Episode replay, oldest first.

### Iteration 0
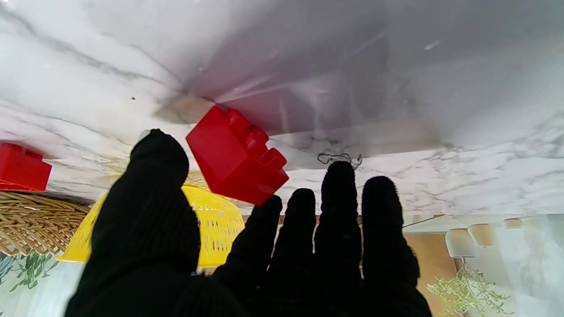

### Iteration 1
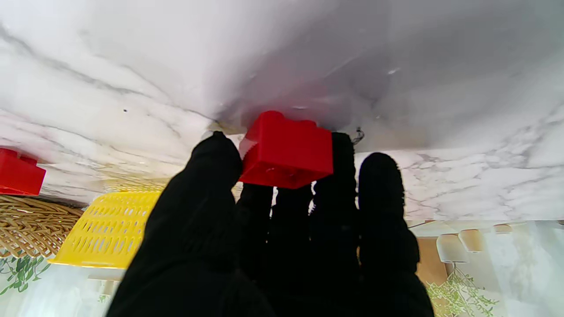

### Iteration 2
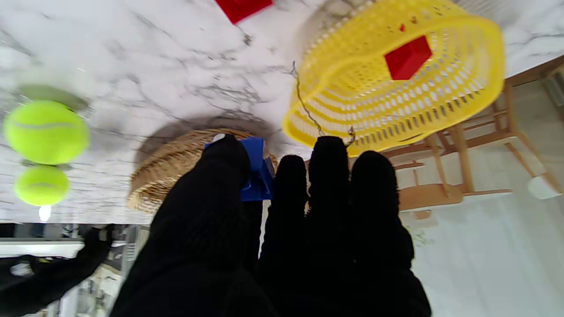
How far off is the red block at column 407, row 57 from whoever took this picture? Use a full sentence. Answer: In this image, the depth of the red block at column 407, row 57 is roughly 19.8 cm.
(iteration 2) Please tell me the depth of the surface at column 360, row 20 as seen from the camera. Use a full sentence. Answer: From where the picture was taken, the surface at column 360, row 20 is about 18.1 cm away.
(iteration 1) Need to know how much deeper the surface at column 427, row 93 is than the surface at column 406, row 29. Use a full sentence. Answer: The depth gap between the surface at column 406, row 29 and the farther surface at column 427, row 93 is 2.3 cm.
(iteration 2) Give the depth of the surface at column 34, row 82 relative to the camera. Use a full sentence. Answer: The camera is separated from the surface at column 34, row 82 by 22.3 cm.
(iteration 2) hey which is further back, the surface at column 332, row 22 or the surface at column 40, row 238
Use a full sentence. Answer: Of the surface at column 332, row 22 and the surface at column 40, row 238, the one with the larger depth is the surface at column 40, row 238.
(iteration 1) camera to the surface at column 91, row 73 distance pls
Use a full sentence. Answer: The surface at column 91, row 73 appears at a camera distance of 7.9 cm.
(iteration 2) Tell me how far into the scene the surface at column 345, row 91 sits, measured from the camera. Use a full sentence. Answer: Seen from the camera, the surface at column 345, row 91 lies at a depth of 27.9 cm.
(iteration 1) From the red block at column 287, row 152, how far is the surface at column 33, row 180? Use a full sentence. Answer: The direct distance between the red block at column 287, row 152 and the surface at column 33, row 180 works out to 18.6 cm.
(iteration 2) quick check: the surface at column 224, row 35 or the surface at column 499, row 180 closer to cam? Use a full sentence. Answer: From the camera's viewpoint, the closer of the surface at column 224, row 35 and the surface at column 499, row 180 is the surface at column 224, row 35.
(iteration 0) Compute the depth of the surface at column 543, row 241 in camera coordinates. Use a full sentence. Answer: The z-distance from the camera to the surface at column 543, row 241 is 60.2 cm.
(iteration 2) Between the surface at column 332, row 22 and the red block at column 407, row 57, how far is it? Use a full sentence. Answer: The real-world distance between the red block at column 407, row 57 and the surface at column 332, row 22 is approximately 6.8 cm.
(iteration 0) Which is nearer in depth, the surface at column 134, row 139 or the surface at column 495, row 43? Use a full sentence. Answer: Of the surface at column 134, row 139 and the surface at column 495, row 43, the shallower in depth is the surface at column 495, row 43.
